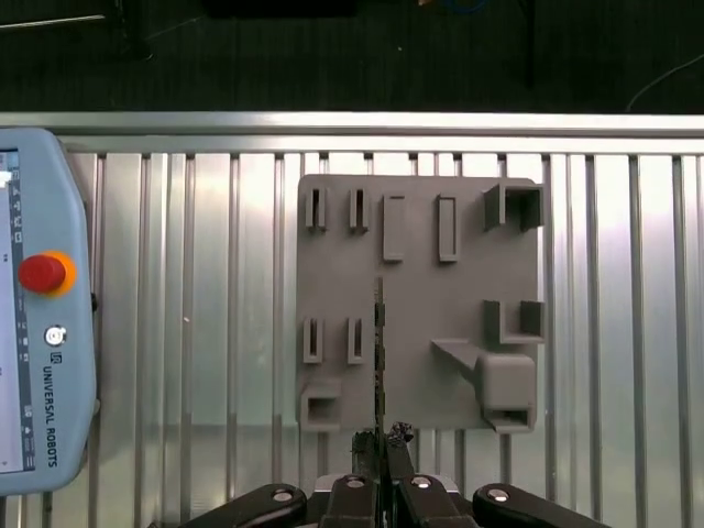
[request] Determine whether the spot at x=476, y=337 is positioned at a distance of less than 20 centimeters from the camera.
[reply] no
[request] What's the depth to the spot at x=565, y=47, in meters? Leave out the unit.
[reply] 1.234
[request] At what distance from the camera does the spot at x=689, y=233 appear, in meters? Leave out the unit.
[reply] 0.386
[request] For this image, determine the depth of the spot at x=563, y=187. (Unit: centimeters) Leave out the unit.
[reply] 38.7
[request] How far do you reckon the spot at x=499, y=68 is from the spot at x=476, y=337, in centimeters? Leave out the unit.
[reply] 109.8
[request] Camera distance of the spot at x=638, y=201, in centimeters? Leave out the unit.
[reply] 38.8
